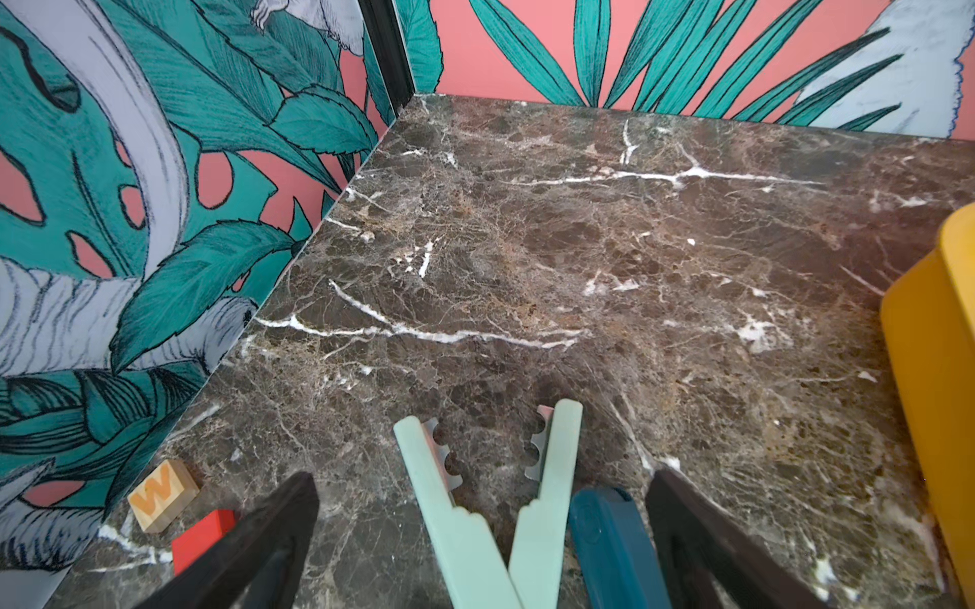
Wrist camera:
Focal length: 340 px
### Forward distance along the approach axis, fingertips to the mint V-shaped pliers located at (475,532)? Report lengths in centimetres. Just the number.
4.8

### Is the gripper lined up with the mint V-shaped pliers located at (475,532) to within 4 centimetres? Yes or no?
No

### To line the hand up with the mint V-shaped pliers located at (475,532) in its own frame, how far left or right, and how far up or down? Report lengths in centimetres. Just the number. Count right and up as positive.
[-0.2, -10.2]

